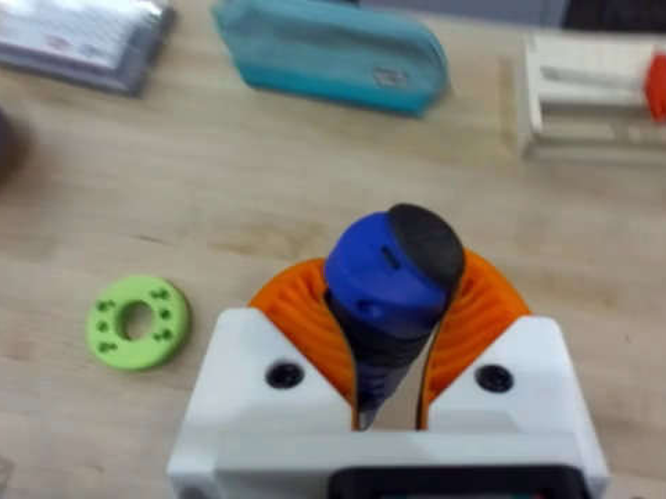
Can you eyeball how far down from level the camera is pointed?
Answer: 70°
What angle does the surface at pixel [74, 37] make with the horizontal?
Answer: 3°
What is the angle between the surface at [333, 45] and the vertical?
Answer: 32°
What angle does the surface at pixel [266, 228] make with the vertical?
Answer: 90°
